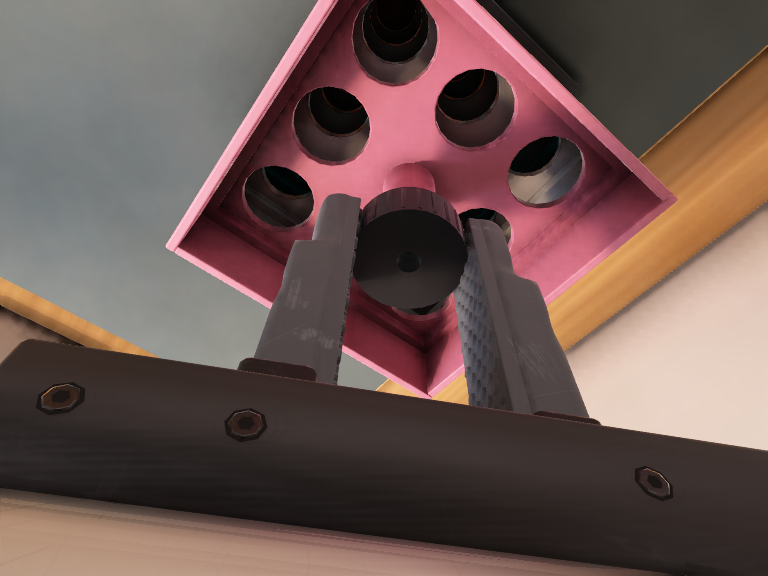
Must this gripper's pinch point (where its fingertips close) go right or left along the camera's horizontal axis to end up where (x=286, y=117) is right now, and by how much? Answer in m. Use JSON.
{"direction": "left", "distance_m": 0.039}

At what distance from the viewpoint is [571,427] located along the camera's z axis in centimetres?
6.8

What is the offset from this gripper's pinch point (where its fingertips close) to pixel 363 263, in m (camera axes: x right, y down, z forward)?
(-0.013, 0.009, -0.012)

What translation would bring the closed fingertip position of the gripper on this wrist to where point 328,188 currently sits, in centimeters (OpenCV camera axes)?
(-2.7, -2.0, 2.8)

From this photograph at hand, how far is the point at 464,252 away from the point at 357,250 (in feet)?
0.095

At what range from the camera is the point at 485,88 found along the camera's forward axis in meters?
0.209

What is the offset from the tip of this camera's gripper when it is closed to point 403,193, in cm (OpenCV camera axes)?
(-0.2, -1.0, -1.4)

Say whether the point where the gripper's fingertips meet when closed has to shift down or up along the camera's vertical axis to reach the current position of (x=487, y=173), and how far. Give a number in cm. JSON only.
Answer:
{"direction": "up", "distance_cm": 2.4}

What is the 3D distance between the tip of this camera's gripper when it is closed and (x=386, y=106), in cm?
4.5

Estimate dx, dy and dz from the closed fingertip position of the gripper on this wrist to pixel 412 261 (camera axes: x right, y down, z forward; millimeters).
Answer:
(1, 8, -6)

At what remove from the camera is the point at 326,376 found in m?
0.086

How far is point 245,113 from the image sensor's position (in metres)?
0.275

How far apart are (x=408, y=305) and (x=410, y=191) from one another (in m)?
0.033

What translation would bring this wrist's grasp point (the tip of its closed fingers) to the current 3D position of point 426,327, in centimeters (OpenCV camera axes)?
(1.1, 3.2, 6.4)

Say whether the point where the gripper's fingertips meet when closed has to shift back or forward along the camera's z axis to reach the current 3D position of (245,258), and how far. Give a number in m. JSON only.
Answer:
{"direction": "forward", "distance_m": 0.030}

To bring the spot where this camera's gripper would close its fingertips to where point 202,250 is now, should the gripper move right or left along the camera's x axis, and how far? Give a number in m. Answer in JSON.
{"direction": "left", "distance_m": 0.068}

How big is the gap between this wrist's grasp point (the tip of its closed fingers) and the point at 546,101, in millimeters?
60

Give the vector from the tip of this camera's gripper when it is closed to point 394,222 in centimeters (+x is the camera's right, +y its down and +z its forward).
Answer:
(-0.4, -0.2, -1.9)

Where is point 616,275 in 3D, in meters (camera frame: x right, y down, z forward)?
(0.155, -0.008, 0.339)

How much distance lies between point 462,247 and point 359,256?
2.8cm
